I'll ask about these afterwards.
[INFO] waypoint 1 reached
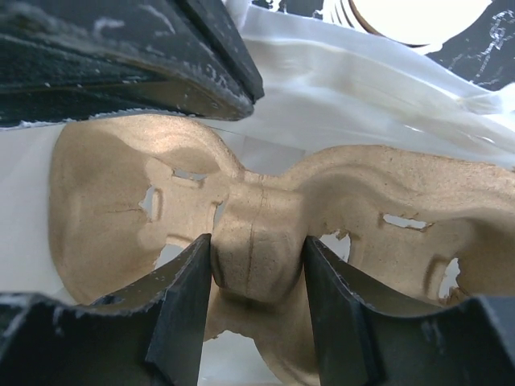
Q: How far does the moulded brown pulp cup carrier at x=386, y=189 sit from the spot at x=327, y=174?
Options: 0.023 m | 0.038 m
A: 0.023 m
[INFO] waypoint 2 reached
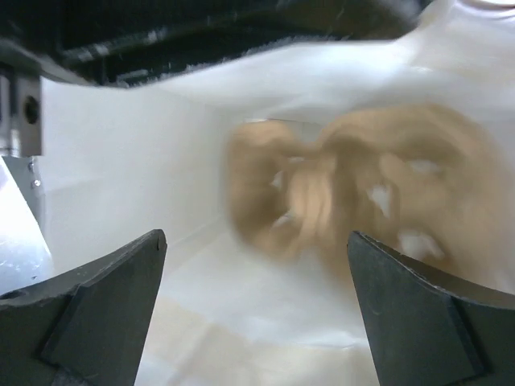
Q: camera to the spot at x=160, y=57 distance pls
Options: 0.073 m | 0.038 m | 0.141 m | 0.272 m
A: 0.073 m
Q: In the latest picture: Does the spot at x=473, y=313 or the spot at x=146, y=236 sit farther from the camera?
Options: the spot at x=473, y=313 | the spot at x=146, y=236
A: the spot at x=146, y=236
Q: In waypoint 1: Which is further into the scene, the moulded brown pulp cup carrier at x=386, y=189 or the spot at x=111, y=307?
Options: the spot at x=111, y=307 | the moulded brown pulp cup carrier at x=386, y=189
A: the moulded brown pulp cup carrier at x=386, y=189
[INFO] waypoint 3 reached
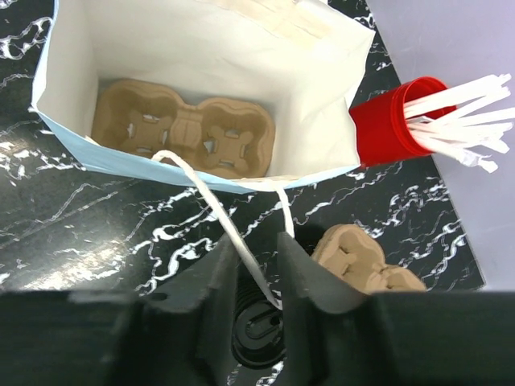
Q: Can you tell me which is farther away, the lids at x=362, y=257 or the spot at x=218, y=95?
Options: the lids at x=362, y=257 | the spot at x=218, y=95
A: the lids at x=362, y=257
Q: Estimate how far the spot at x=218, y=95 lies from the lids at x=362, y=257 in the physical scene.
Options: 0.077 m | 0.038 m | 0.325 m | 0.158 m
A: 0.325 m
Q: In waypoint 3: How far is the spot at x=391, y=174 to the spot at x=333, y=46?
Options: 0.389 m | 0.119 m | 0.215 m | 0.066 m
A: 0.389 m
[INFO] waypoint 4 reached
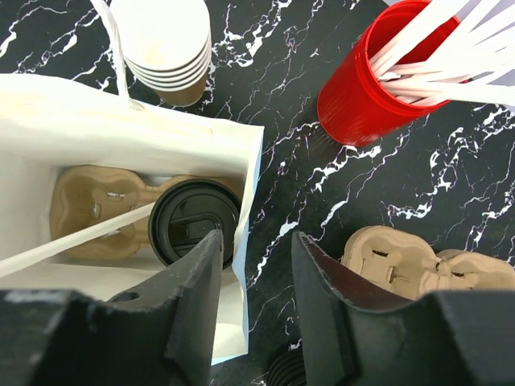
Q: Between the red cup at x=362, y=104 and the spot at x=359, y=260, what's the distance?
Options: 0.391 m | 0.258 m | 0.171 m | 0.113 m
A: 0.171 m
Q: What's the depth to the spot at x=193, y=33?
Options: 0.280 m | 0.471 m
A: 0.280 m
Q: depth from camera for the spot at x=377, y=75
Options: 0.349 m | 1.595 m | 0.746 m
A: 0.349 m
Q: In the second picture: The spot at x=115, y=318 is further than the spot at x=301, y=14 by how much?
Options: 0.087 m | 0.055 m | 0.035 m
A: 0.035 m
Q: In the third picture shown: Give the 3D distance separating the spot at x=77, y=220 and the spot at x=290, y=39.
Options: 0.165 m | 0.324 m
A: 0.324 m
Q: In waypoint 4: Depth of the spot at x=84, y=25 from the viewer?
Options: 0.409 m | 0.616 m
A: 0.409 m
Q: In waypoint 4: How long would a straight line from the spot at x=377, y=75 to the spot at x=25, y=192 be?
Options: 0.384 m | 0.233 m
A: 0.384 m
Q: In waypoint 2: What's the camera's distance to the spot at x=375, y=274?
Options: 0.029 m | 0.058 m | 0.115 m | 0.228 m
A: 0.115 m
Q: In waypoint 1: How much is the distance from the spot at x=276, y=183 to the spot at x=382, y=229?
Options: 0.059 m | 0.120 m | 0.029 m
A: 0.059 m
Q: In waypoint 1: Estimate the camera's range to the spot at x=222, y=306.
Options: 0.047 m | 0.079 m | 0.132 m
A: 0.132 m
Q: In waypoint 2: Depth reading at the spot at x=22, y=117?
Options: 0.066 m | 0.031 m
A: 0.066 m
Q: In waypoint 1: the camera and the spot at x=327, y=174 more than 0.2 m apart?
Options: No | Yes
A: No
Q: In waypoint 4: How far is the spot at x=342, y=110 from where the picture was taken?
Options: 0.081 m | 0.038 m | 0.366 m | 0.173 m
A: 0.366 m
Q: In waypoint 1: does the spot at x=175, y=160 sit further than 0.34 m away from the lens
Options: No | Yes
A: No
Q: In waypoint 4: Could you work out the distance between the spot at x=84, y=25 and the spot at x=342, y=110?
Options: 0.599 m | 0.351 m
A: 0.351 m
